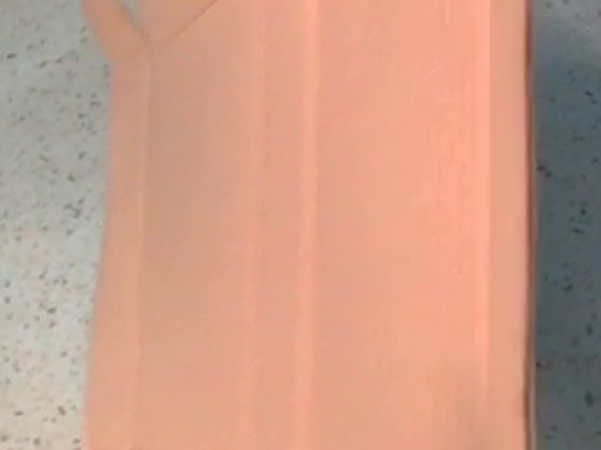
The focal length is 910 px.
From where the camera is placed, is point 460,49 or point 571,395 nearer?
point 460,49

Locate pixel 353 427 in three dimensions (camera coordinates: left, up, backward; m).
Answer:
(-0.009, -0.033, -0.151)

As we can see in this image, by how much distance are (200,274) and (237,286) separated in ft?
0.107

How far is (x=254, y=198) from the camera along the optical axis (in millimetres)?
226

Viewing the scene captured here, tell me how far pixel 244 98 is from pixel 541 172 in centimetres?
14.0

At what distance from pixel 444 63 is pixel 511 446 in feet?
0.231

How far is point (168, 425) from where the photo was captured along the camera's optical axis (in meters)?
0.283

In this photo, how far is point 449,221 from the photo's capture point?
0.118 meters

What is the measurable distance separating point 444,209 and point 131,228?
24.8 cm

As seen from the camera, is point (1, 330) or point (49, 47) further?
point (49, 47)

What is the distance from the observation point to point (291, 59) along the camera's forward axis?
0.209m

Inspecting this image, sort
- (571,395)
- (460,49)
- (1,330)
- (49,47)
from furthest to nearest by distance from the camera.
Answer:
(49,47) → (1,330) → (571,395) → (460,49)

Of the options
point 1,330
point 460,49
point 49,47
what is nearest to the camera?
point 460,49

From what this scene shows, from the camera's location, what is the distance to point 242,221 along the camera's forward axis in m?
0.236

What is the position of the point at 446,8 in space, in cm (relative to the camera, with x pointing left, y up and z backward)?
(-2.0, 3.0, -12.3)

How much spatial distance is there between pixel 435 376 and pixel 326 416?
0.177ft

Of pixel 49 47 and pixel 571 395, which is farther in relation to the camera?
pixel 49 47

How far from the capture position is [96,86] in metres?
0.467

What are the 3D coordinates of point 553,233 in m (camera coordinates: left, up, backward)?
(-0.091, -0.003, -0.319)

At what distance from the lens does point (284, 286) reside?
19.9 cm

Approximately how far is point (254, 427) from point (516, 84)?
162 mm

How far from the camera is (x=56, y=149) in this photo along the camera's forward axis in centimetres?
45.2

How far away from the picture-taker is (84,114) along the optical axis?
458 millimetres
